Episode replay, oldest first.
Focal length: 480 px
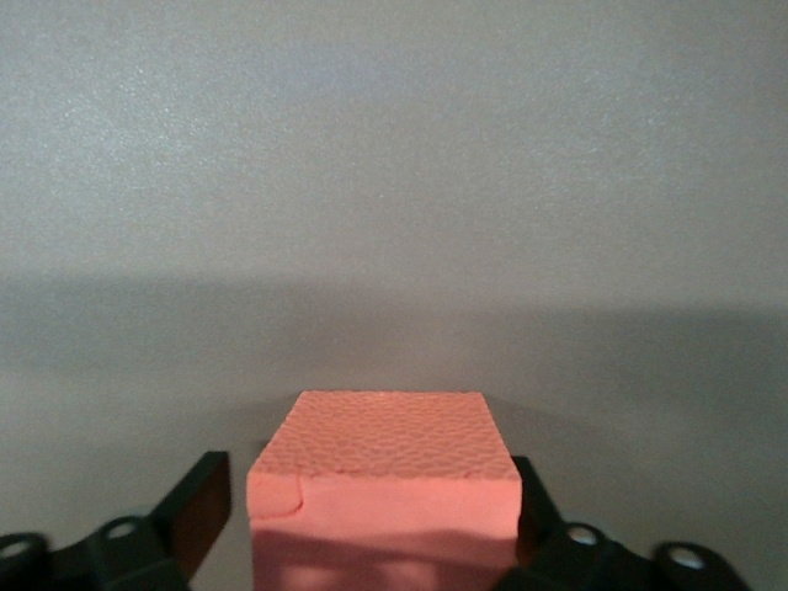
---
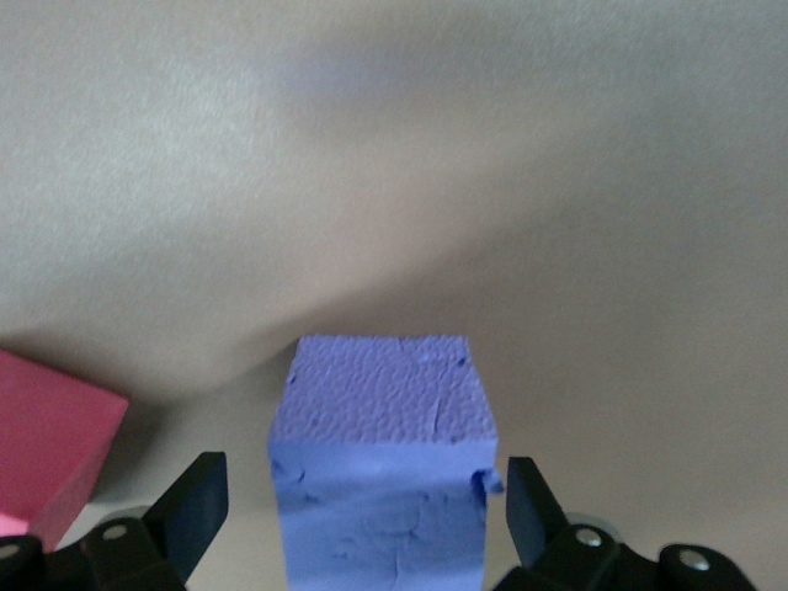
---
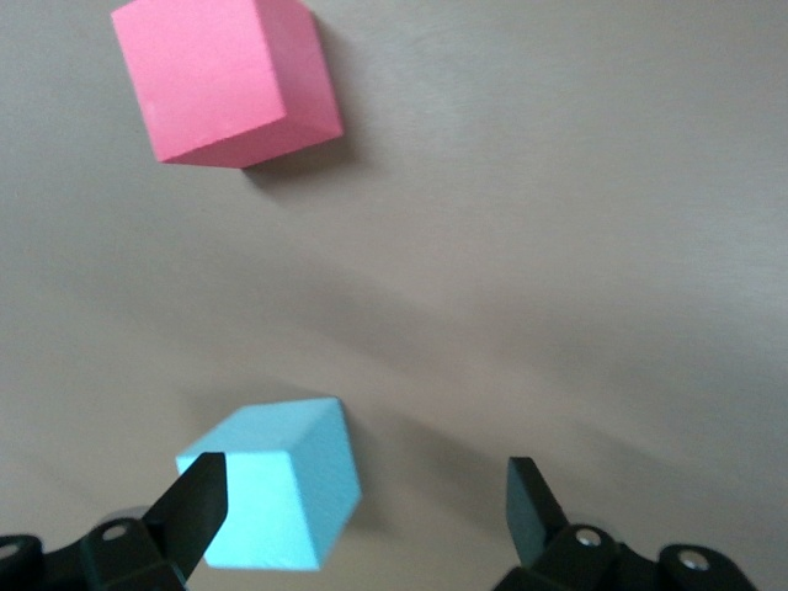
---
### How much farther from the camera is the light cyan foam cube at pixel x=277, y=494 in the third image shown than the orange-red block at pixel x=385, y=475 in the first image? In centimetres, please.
11.1 cm

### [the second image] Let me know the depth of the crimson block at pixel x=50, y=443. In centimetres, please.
15.2 cm

